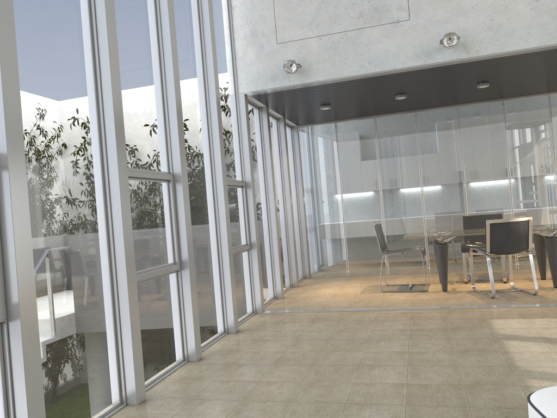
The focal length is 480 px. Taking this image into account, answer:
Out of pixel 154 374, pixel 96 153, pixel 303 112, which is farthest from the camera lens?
pixel 303 112

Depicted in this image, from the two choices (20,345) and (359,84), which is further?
(359,84)

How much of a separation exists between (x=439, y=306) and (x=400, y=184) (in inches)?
121

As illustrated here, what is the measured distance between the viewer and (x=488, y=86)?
6455 millimetres

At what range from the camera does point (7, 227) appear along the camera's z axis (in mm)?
2370

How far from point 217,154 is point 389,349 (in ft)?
8.32

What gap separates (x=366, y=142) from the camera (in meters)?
8.23

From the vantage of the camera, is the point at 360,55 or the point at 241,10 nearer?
the point at 360,55

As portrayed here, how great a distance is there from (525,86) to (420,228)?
8.58ft

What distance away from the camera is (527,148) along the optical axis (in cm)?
754

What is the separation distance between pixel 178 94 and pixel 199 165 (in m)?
0.80

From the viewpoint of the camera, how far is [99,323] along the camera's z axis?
122 inches

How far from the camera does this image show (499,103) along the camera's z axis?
25.0 feet

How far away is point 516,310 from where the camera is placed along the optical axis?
498 centimetres

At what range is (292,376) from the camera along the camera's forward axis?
3551 millimetres

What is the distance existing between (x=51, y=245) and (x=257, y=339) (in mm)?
2435

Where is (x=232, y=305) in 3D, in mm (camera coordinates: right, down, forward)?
(-476, 999, 4992)

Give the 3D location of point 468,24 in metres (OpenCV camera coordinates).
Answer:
(2.04, -1.98, 5.18)

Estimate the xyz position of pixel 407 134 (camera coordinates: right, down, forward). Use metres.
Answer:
(2.15, -1.23, 8.01)

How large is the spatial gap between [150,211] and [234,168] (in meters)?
2.00

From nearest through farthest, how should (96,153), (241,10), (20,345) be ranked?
(20,345)
(96,153)
(241,10)

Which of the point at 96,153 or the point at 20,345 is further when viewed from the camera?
the point at 96,153

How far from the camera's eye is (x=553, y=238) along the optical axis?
600cm
